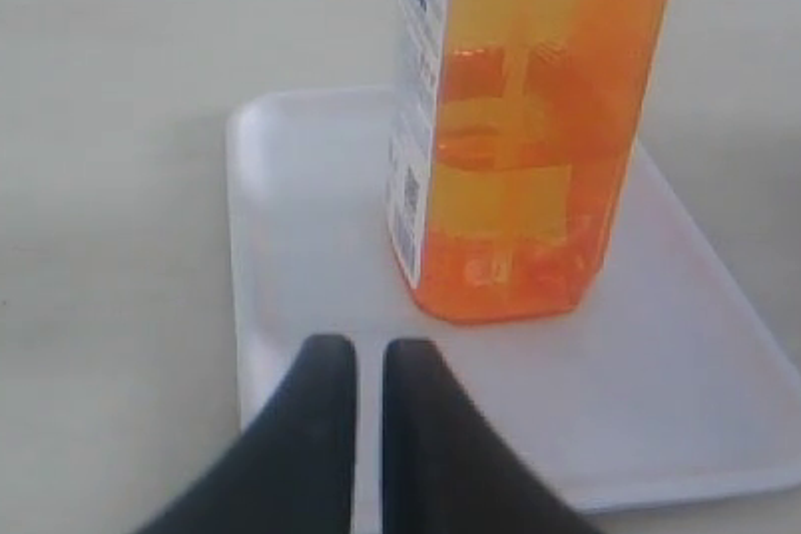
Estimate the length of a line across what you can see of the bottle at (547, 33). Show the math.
Physical span ~ 9.0 cm
Edge pixels: (400, 23), (658, 42)
Span in pixels = sqrt((658 - 400)**2 + (42 - 23)**2) = 259 px
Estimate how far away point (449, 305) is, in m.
0.373
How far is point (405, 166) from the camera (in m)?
0.372
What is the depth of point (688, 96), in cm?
53.2
